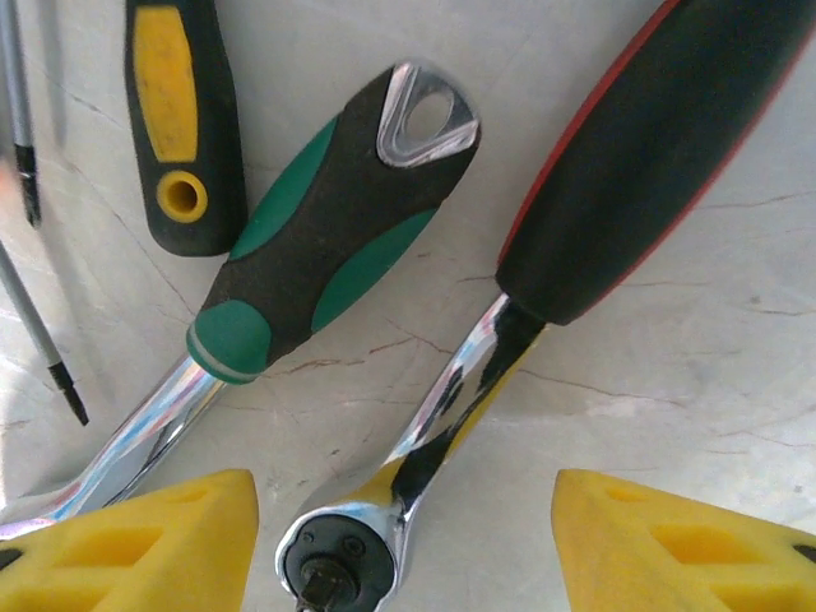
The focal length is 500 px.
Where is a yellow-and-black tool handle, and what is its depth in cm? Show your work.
Pixel: (172, 115)
Opposite edges: (133, 132), (238, 119)
Span in pixels = √((238 − 133)² + (132 − 119)²) = 106 px
Actual span ≈ 1.7 cm
Depth = focal length × actual span ÷ span in pixels = 500 × 1.7 ÷ 106 = 8.0 cm
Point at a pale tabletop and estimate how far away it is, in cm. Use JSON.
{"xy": [714, 383], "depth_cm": 10.4}
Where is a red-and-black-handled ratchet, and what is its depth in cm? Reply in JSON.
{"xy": [599, 191], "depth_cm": 7.9}
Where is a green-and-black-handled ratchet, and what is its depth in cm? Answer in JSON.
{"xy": [332, 230], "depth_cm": 7.8}
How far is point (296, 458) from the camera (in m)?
0.114
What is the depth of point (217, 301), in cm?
8.6
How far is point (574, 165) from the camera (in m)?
0.078
